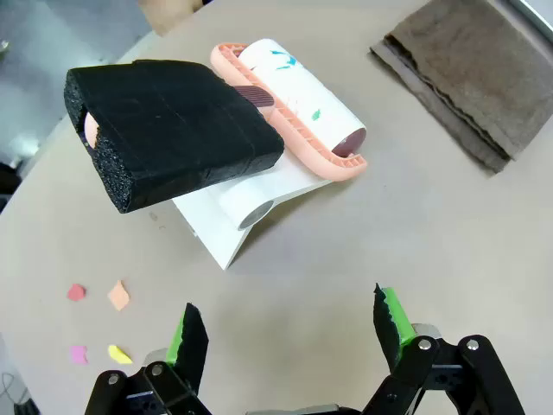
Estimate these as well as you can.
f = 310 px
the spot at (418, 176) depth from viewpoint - 0.230 m
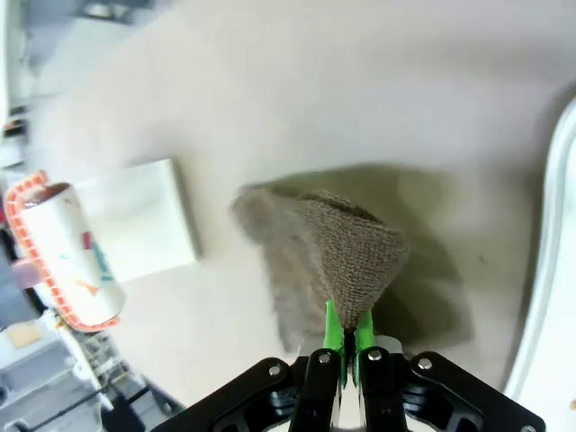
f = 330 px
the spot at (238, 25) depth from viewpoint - 0.200 m
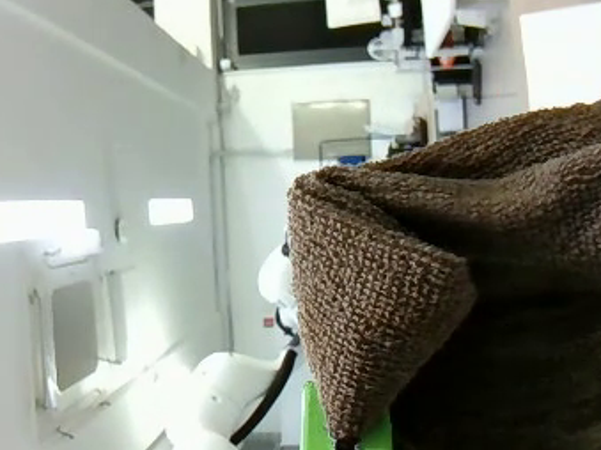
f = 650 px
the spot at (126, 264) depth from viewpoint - 3.815 m
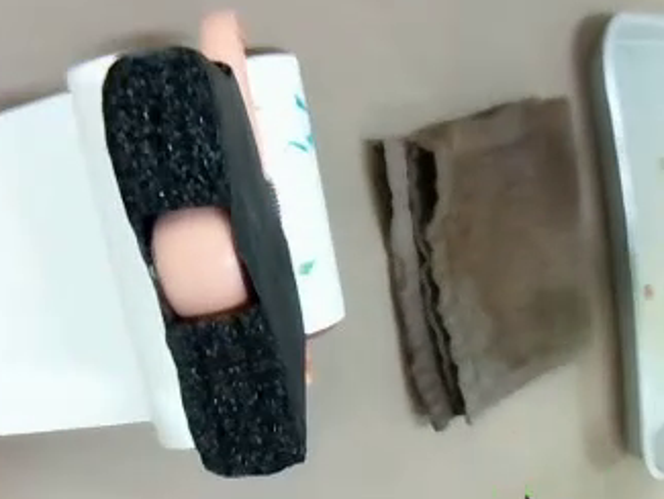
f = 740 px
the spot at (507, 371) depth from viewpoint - 0.414 m
